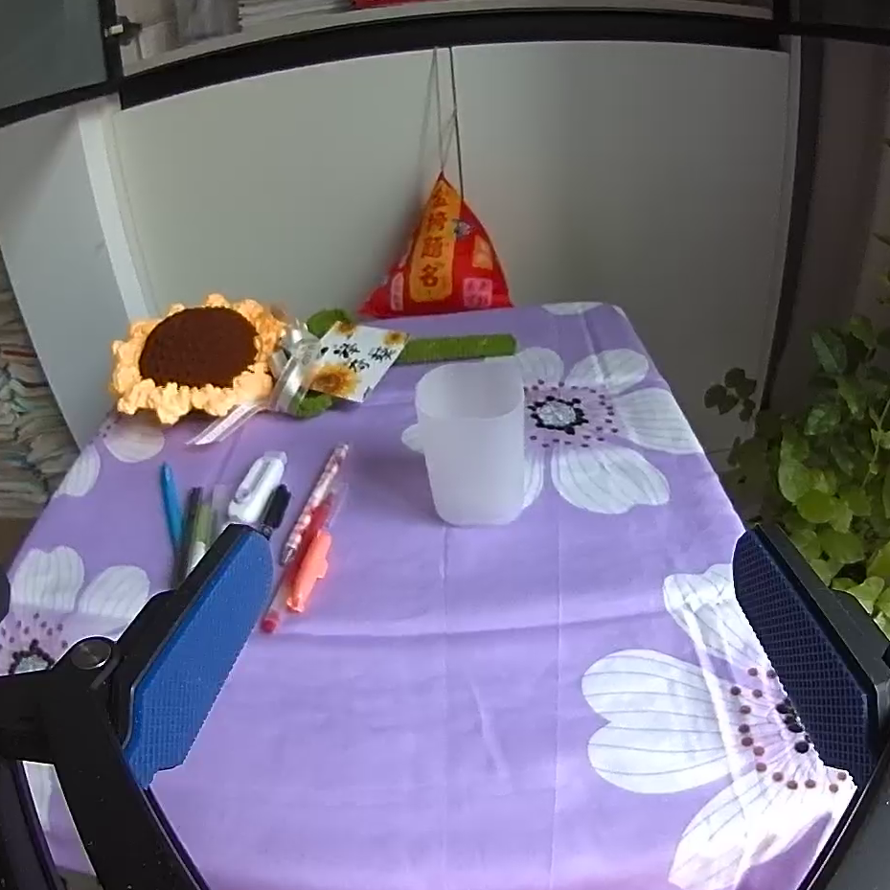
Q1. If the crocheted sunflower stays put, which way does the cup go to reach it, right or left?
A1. Left.

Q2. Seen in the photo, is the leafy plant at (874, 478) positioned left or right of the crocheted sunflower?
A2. Right.

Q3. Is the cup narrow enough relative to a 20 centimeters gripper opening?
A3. Yes.

